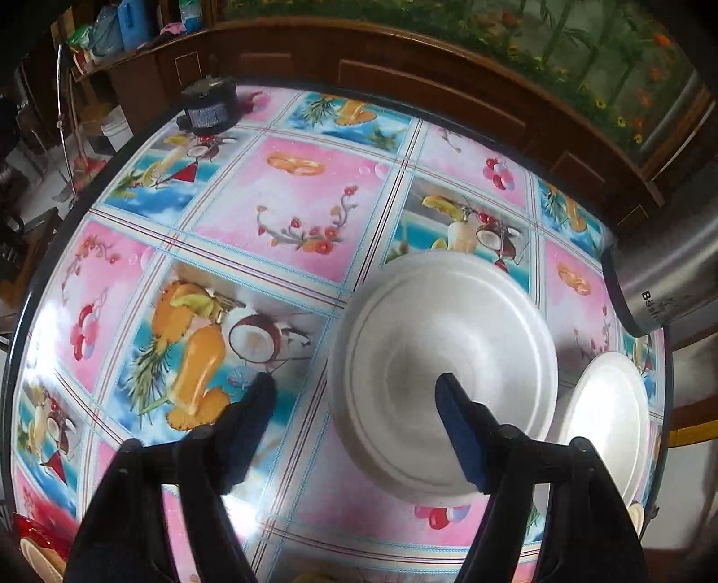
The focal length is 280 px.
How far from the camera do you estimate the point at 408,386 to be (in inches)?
5.87

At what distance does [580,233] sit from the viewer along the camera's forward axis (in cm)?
24.3

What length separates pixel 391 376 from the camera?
0.15 meters

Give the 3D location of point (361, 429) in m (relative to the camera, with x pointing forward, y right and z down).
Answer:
(0.108, 0.003, 0.053)

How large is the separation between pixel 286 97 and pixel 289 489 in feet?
1.24

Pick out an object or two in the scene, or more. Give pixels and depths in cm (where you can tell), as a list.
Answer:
- small black jar (211, 108): 19.4 cm
- larger white bowl (606, 417)
- small white foam bowl (444, 368)

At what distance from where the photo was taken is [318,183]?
0.21 metres

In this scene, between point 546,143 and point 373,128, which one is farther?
point 546,143

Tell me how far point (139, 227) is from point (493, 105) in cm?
99.7

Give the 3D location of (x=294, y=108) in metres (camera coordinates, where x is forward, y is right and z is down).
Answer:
(0.248, -0.069, -0.220)

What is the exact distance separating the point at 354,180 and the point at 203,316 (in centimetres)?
15.7

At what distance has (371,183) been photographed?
216 mm

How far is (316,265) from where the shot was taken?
182 mm

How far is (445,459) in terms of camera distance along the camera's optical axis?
121mm

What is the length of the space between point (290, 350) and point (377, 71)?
96.4cm

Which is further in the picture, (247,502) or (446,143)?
(446,143)

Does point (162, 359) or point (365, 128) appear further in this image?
point (365, 128)

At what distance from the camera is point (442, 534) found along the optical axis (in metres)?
0.13
